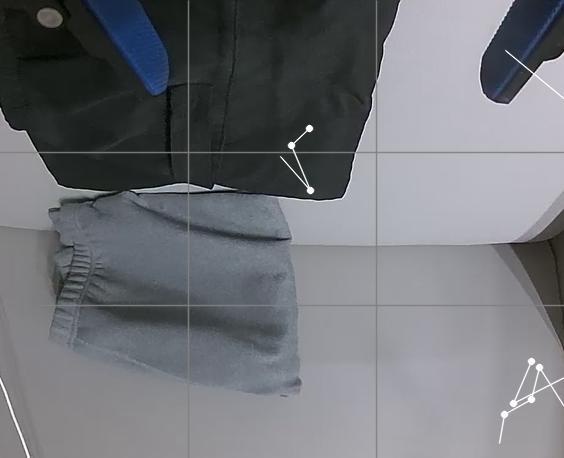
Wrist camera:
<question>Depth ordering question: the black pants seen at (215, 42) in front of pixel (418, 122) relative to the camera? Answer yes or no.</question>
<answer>yes</answer>
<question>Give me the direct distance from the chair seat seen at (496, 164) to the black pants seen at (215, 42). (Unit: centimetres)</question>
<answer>approximately 25.2 cm</answer>
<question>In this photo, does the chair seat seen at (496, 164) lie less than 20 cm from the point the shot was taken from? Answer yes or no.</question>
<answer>no</answer>
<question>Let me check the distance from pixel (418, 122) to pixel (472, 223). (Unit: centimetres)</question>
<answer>approximately 17.7 cm</answer>
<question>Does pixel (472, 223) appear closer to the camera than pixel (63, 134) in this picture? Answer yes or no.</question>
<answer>no</answer>
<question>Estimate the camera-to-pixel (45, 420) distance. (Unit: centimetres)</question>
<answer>approximately 37.4 cm</answer>
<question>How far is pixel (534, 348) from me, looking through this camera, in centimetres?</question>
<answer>approximately 39.0 cm</answer>
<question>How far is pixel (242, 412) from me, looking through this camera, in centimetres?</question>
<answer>approximately 38.3 cm</answer>
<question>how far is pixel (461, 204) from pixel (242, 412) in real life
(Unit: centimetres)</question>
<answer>approximately 32.4 cm</answer>
